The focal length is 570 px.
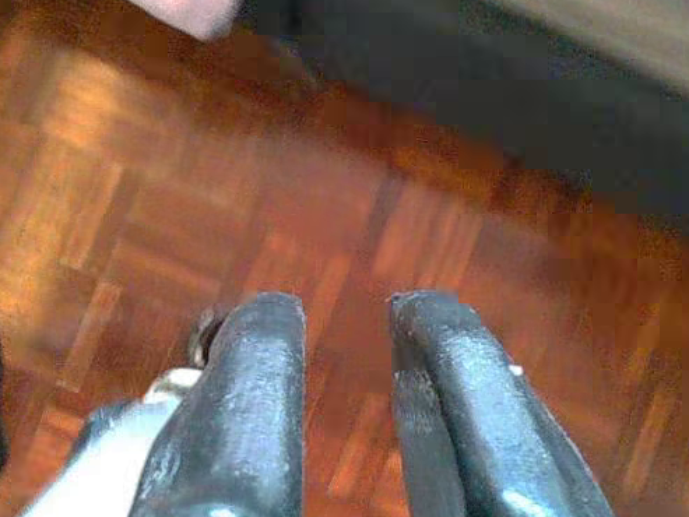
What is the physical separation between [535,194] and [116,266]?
52.7cm

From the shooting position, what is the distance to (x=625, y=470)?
736 millimetres

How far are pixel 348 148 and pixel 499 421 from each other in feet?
2.11

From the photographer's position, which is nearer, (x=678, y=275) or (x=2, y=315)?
(x=2, y=315)

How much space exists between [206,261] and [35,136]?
24.7 cm

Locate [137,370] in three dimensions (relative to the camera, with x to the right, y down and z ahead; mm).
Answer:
(-247, 134, 652)

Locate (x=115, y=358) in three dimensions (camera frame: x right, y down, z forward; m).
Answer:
(-0.273, 0.119, 0.649)

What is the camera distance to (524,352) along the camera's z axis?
0.72 m

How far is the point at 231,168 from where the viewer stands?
0.67m

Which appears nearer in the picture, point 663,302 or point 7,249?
point 7,249

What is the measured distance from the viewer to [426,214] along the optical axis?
70.4 centimetres

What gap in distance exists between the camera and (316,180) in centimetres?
68.2

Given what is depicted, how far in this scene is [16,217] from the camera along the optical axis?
2.097 feet

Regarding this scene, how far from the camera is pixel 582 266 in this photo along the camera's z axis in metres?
0.73

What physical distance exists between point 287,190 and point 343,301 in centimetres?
15.1

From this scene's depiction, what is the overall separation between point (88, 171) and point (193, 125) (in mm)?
135

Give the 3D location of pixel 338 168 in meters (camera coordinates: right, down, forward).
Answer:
(-0.008, -0.110, 0.685)

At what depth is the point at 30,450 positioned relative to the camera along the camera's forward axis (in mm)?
631

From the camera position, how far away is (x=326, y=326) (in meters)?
0.69

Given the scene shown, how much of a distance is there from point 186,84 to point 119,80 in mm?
78

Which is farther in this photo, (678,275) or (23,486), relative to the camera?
(678,275)
